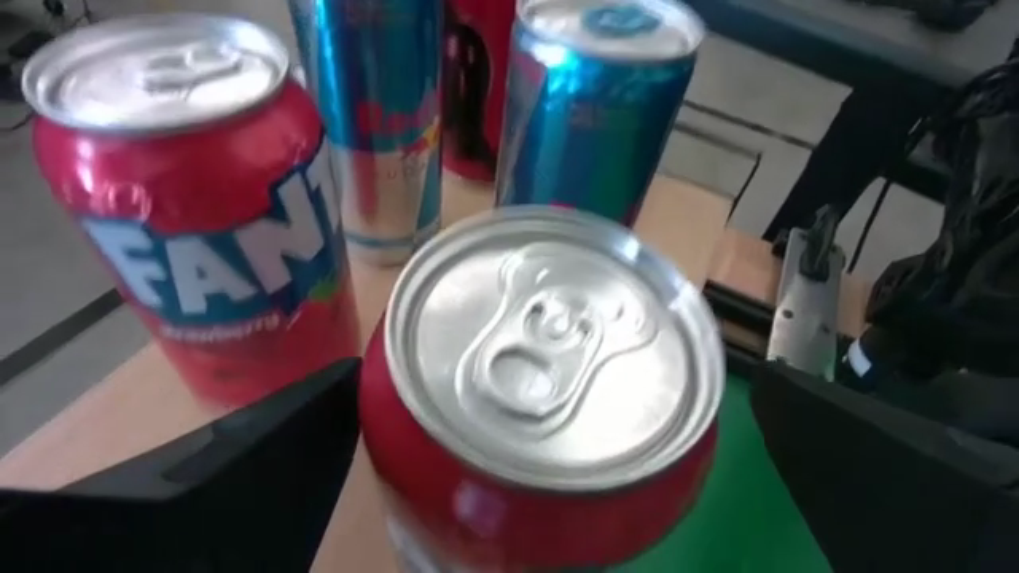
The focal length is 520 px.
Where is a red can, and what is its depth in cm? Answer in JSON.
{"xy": [182, 239], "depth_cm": 11.8}
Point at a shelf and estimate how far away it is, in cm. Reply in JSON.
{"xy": [160, 397], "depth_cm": 19.1}
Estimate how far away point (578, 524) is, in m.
0.08
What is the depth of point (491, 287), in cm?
9.6
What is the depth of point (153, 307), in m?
0.14
